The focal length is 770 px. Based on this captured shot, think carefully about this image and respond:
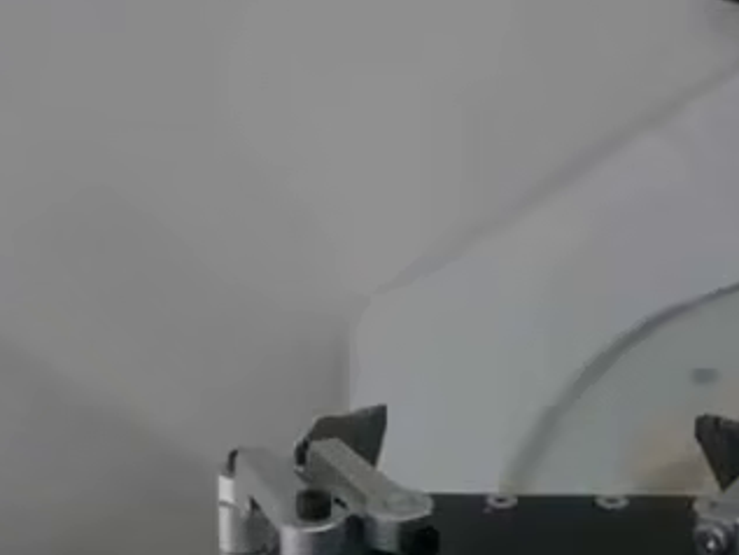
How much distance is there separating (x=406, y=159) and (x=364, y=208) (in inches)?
2.11

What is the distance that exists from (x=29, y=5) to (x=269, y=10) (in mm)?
157

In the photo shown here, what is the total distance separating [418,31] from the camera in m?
0.569

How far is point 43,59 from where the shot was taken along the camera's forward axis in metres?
0.572

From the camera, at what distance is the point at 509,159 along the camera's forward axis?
618 millimetres

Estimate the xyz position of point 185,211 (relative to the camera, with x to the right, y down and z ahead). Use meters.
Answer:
(-0.140, -0.053, 0.633)

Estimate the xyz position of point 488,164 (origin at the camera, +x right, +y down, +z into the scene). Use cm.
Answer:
(9.8, -9.2, 62.0)

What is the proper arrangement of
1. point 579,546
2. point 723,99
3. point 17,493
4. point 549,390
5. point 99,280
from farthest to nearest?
point 17,493, point 99,280, point 723,99, point 549,390, point 579,546

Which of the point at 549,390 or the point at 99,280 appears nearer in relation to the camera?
the point at 549,390

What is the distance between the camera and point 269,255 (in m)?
0.652

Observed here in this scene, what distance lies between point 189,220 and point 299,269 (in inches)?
3.69

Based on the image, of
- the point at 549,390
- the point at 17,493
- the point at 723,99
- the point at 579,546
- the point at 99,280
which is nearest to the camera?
the point at 579,546

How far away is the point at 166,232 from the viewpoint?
641 millimetres

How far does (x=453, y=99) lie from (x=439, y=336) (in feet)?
0.604

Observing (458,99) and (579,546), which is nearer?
(579,546)

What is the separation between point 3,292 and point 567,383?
45.5cm

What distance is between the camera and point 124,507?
767 millimetres

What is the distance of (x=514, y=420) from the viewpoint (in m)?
0.468

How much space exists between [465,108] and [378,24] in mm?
92

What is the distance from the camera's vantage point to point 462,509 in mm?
167

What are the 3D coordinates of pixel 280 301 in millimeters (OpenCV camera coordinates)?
(-71, 20, 673)

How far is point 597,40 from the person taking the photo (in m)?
0.573

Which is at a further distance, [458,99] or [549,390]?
[458,99]
